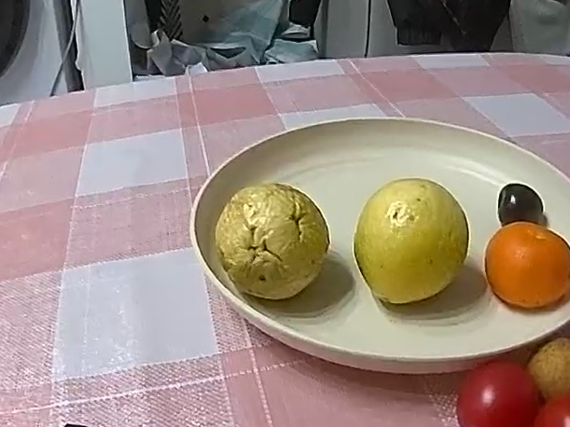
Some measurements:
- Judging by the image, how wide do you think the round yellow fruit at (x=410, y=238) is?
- 4.6 cm.
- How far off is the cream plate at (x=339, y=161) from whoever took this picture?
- 33.4 cm.
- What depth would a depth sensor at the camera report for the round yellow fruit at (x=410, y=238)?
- 22.2 cm.
